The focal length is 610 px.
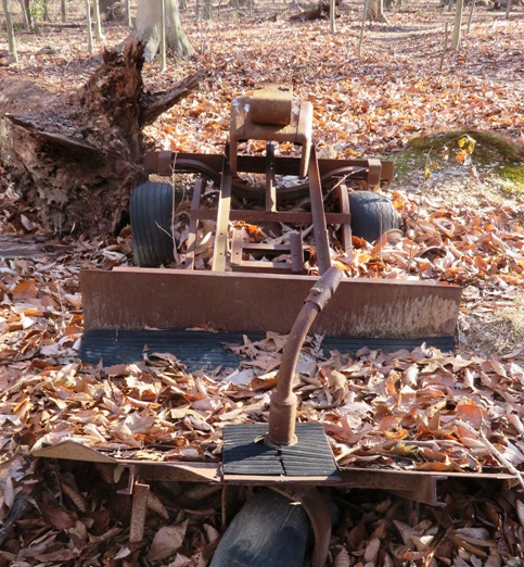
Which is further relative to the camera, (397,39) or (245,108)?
(397,39)

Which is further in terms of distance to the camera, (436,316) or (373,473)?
(436,316)

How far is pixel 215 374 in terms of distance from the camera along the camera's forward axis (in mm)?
3654

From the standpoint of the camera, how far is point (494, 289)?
450 cm

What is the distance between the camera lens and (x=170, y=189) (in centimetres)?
530

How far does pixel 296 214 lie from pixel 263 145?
369 centimetres

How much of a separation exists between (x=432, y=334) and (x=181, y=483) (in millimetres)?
1940

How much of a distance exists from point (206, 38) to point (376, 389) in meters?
14.9

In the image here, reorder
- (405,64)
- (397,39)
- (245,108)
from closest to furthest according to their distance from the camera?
(245,108) → (405,64) → (397,39)

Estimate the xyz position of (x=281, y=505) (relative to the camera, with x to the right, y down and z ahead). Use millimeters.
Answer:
(86, 982, 2652)

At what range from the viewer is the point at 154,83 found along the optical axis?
34.8 ft

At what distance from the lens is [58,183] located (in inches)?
235

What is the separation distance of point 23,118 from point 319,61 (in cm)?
906

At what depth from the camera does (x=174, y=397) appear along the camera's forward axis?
3.43 m

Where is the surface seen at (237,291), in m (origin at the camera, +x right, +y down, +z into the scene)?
(-0.16, 0.05, 3.95)

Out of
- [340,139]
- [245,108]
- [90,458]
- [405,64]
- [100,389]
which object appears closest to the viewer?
[90,458]

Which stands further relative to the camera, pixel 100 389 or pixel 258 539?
pixel 100 389

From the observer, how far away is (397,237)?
528cm

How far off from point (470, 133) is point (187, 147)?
3.33m

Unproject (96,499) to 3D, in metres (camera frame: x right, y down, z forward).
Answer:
(-0.79, 1.03, 2.88)

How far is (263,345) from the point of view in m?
3.88

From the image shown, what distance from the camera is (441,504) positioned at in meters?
2.61

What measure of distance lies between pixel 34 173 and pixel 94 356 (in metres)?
2.95
